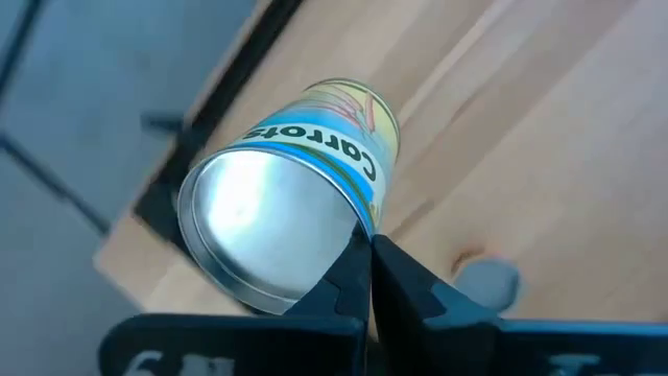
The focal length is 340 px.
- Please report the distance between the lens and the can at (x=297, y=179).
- 12.4 centimeters
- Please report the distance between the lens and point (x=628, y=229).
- 32.3 centimeters
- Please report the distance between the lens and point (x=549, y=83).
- 31.3 centimeters
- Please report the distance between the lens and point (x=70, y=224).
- 154.1 centimeters
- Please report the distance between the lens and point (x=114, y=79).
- 135.9 centimeters
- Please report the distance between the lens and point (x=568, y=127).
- 31.7 centimeters
